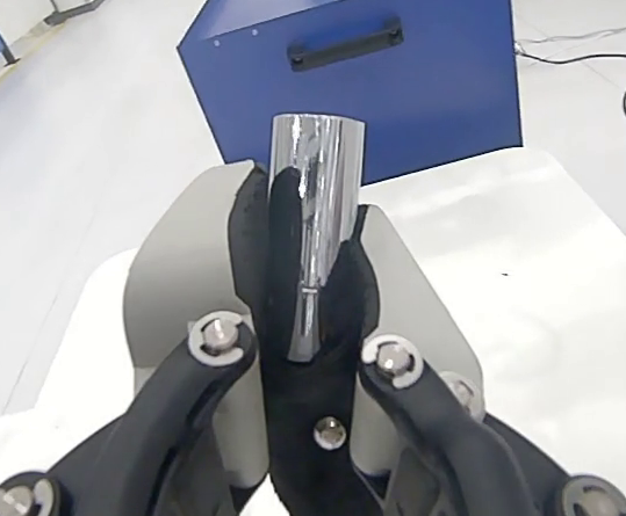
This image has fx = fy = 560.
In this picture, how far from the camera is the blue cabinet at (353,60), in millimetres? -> 669 mm
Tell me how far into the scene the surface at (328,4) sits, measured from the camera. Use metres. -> 0.639 m
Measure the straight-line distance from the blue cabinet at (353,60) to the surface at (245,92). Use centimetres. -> 14.3 cm
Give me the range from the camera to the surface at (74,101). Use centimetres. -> 343.6 cm
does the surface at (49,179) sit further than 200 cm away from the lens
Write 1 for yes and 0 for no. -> 1
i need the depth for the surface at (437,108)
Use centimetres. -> 70.0 cm
